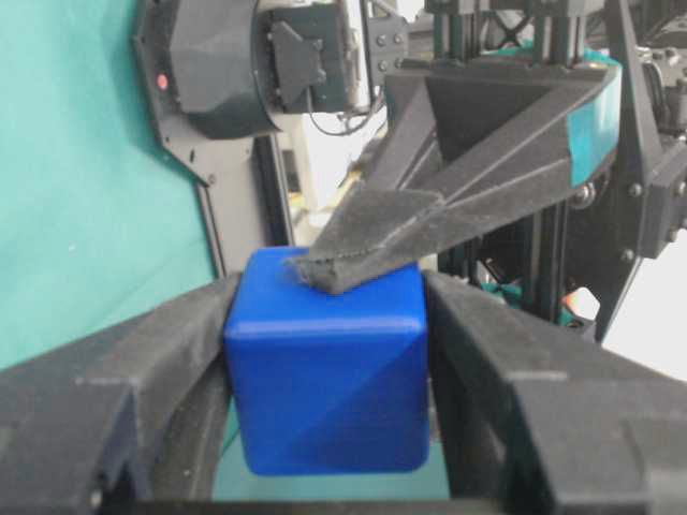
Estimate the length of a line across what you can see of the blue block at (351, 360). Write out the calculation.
True size ~ 3.7 cm
Opposite edges: (227, 364), (428, 359)
Apparent size = sqrt((428 - 227)**2 + (364 - 359)**2) = 201 px
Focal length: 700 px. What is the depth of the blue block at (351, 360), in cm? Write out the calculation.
Distance from the camera = focal length * true size / apparent size = 700 * 3.7 / 201 = 12.9 cm
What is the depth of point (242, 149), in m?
0.637
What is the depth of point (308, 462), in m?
0.139
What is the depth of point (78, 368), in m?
0.092
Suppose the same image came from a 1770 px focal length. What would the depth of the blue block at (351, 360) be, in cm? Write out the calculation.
Distance from the camera = focal length * true size / apparent size = 1770 * 3.7 / 201 = 32.6 cm
